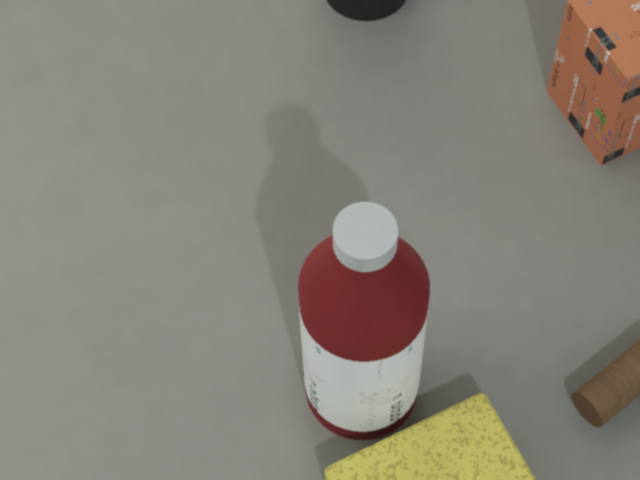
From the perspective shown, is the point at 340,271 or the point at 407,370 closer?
the point at 340,271

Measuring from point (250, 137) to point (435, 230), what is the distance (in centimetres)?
13.5

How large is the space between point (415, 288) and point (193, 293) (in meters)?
0.205

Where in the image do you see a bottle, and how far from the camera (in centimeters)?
(363,324), 65.5 centimeters

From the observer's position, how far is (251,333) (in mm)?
813

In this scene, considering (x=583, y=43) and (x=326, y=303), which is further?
(x=583, y=43)

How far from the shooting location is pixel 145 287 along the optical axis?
82.9 cm

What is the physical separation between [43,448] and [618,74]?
1.295 ft

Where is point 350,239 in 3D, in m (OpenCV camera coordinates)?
(0.014, 0.000, 0.625)

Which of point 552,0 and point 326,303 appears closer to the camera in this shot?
point 326,303

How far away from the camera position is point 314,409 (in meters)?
0.777

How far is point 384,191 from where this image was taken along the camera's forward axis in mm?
858

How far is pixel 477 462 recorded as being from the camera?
741 millimetres

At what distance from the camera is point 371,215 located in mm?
630

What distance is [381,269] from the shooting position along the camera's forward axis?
25.15 inches

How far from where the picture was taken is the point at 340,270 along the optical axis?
0.643 metres

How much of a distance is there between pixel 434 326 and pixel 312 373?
0.369 feet

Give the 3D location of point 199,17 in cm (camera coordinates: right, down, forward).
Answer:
(-8.2, -15.1, 92.4)
